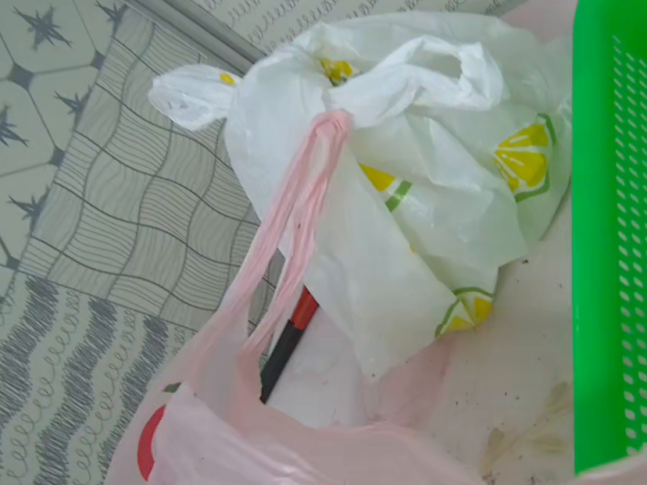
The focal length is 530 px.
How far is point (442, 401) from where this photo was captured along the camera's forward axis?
1.277 feet

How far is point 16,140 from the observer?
2.023ft

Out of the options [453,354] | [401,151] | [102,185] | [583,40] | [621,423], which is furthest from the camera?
[102,185]

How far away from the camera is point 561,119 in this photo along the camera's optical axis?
33.8cm

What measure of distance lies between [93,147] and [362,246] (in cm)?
42.5

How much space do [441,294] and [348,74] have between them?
0.476ft

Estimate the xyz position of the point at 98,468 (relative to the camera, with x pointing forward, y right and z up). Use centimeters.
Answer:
(59.1, -22.9, -22.5)

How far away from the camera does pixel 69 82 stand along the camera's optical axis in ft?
2.143

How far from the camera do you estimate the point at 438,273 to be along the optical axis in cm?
34.9

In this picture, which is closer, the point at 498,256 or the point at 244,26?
the point at 498,256

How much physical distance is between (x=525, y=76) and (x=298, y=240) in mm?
195

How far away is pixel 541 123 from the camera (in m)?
0.326

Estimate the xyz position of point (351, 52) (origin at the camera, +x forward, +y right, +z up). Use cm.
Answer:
(35.7, 2.2, 11.1)

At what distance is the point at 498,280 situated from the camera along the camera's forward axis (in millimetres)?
389

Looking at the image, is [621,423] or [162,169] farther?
[162,169]

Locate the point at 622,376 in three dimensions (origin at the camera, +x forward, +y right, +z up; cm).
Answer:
(19.6, 12.6, -5.2)

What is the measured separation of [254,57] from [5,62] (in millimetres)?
261

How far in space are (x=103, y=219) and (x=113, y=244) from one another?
27 mm

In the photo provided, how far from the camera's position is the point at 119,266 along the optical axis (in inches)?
25.28

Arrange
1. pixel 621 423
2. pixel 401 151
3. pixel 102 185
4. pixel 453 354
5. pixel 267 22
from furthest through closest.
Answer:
1. pixel 267 22
2. pixel 102 185
3. pixel 453 354
4. pixel 401 151
5. pixel 621 423

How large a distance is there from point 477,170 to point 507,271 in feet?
0.340

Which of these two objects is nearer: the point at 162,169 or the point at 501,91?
the point at 501,91

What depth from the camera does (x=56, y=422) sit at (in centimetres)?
58.2
